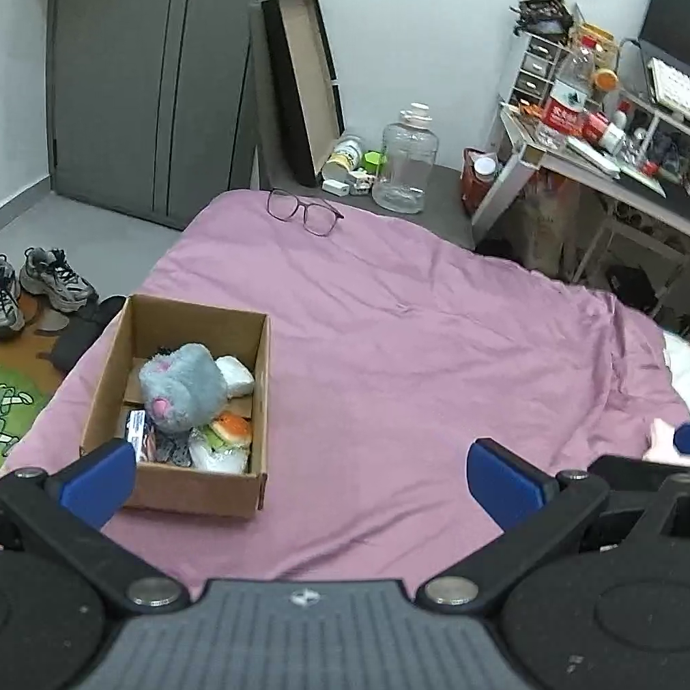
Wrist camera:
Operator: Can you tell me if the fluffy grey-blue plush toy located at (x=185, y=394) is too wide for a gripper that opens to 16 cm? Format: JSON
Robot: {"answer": false}
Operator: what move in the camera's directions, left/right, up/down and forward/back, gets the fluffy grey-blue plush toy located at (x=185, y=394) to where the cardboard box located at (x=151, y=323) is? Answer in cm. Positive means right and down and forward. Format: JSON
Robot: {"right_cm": -6.0, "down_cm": -6.3, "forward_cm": 9.3}
